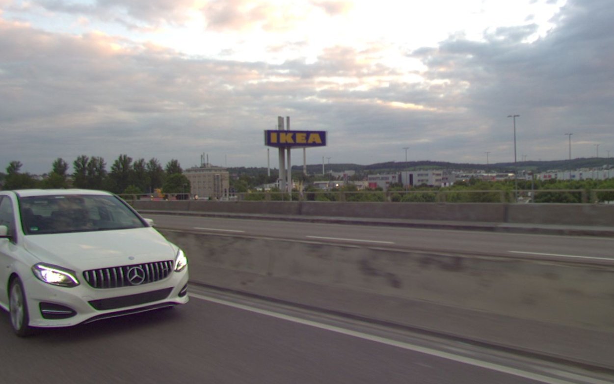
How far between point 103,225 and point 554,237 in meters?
10.4

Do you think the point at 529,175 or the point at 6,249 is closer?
the point at 6,249

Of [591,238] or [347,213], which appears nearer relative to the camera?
[591,238]

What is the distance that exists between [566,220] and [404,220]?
5487mm

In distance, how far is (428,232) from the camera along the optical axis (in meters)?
14.6

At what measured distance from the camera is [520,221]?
46.5 feet

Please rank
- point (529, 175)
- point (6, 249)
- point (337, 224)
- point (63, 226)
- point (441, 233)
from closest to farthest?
point (6, 249), point (63, 226), point (441, 233), point (337, 224), point (529, 175)

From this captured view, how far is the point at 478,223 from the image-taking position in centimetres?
1493

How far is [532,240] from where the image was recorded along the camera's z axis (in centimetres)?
1149

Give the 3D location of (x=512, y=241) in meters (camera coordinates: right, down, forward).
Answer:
(4.83, 1.14, 11.18)

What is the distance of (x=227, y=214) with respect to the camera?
81.9 ft

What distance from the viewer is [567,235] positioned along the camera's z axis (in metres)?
12.5

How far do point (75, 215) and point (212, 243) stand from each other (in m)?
2.28

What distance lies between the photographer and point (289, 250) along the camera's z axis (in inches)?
297

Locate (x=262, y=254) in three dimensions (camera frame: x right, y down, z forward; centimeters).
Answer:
(-69, 96, 794)

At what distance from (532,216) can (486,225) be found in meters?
1.33

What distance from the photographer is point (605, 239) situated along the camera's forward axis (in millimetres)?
11182

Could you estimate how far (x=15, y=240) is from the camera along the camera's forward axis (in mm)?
6399

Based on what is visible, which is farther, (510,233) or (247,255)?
(510,233)

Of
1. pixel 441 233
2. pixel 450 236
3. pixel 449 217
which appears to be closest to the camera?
pixel 450 236

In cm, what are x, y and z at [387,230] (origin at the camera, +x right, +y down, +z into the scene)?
(261, 120, 1557)

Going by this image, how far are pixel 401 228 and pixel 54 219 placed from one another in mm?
10841

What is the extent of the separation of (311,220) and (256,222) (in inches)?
116
